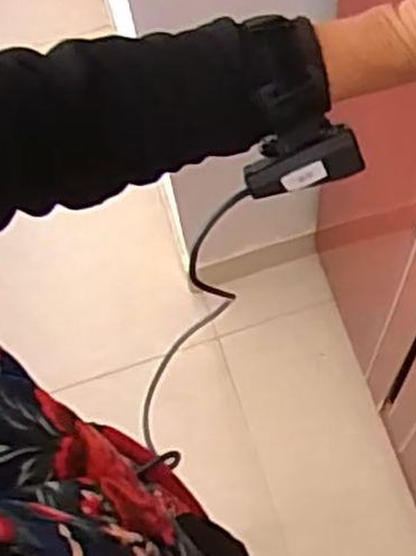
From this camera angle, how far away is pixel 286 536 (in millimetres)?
1421

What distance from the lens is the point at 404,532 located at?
1.402 m

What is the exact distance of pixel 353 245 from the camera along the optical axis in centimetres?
150.1

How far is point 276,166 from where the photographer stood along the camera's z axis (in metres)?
0.466

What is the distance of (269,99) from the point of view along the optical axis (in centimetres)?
42.6

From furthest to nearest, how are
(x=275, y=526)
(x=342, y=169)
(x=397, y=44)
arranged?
1. (x=275, y=526)
2. (x=342, y=169)
3. (x=397, y=44)

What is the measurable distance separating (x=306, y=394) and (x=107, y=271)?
412mm

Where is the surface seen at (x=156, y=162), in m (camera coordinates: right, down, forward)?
(-0.028, -0.064, 0.445)

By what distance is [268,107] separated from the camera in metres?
0.431

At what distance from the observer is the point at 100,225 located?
147.5 cm

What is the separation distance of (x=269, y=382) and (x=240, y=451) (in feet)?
0.414

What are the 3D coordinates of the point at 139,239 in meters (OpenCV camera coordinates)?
(-0.122, -0.072, 1.482)

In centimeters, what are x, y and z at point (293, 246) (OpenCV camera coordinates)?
(16.0, -6.0, 152.5)

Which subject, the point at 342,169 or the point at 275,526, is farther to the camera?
the point at 275,526

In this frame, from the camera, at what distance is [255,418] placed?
4.741 feet

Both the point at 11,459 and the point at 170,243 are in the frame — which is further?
the point at 170,243

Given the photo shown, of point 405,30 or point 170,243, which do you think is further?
point 170,243

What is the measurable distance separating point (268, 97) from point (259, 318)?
3.544ft

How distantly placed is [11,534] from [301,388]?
4.075ft

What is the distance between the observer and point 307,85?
42.4cm

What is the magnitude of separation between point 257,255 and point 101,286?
11.35 inches

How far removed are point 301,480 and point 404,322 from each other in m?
0.332

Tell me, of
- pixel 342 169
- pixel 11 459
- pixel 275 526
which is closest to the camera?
pixel 11 459
